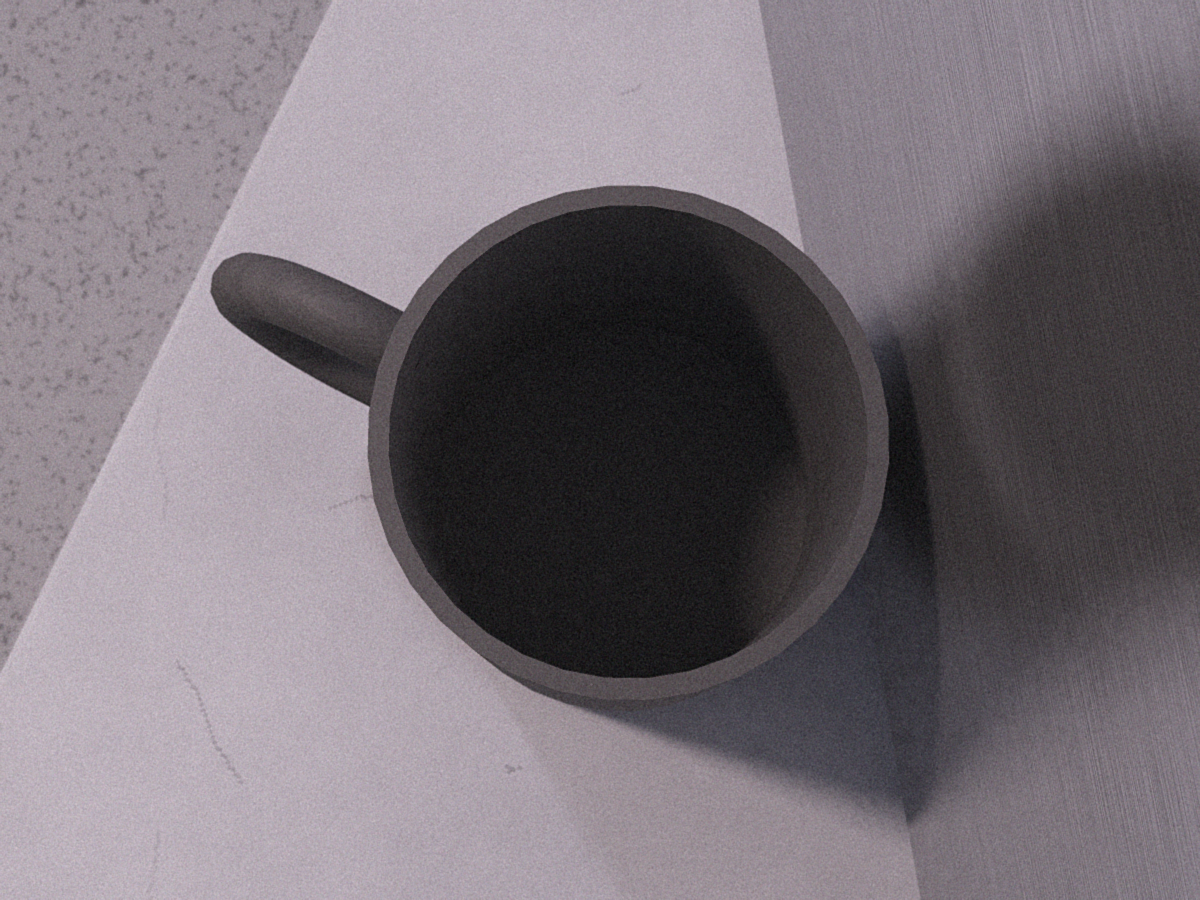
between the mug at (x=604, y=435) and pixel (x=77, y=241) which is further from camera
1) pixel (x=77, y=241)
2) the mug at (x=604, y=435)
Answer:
1) pixel (x=77, y=241)
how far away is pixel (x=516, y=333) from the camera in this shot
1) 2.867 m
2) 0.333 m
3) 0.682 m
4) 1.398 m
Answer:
2) 0.333 m
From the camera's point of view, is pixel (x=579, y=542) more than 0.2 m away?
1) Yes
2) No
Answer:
1) Yes
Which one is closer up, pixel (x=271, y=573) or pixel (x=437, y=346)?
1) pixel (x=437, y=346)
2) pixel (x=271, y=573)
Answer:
1) pixel (x=437, y=346)
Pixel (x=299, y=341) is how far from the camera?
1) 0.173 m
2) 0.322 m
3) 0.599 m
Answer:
2) 0.322 m
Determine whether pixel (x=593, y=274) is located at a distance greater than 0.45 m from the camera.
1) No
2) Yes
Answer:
1) No
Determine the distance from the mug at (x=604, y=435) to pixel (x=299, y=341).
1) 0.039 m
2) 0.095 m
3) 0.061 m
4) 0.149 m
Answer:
3) 0.061 m
